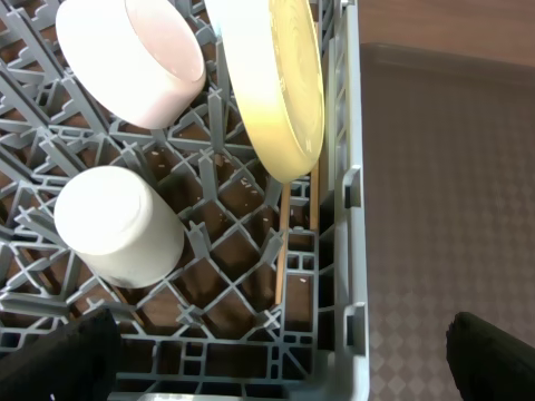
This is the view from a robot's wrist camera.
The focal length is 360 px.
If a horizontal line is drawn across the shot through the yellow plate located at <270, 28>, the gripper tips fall below it.
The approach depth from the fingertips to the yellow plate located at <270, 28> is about 15.7 cm.
